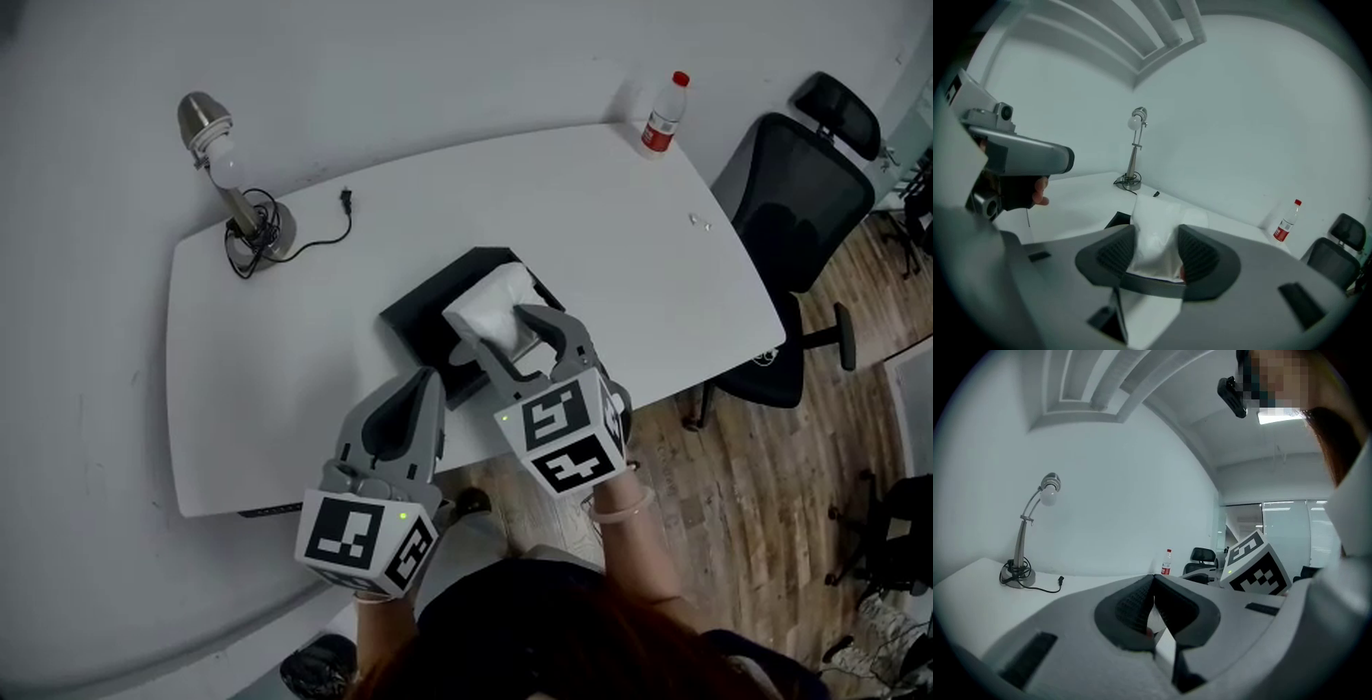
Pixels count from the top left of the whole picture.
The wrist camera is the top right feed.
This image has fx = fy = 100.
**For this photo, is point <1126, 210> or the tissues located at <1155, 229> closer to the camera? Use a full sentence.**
Of point <1126, 210> and the tissues located at <1155, 229>, the lower depth value goes to the tissues located at <1155, 229>.

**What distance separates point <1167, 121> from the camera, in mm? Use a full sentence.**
The depth of point <1167, 121> is 595 millimeters.

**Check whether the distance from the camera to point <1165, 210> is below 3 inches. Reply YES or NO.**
NO

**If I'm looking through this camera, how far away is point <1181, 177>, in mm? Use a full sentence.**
Point <1181, 177> has a depth from the camera of 591 millimeters.

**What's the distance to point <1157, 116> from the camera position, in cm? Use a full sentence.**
The estimated depth of point <1157, 116> from the camera is 62.4 centimeters.

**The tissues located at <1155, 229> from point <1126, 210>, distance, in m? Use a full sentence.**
Point <1126, 210> lies at a distance from the tissues located at <1155, 229> of about 0.318 meters.

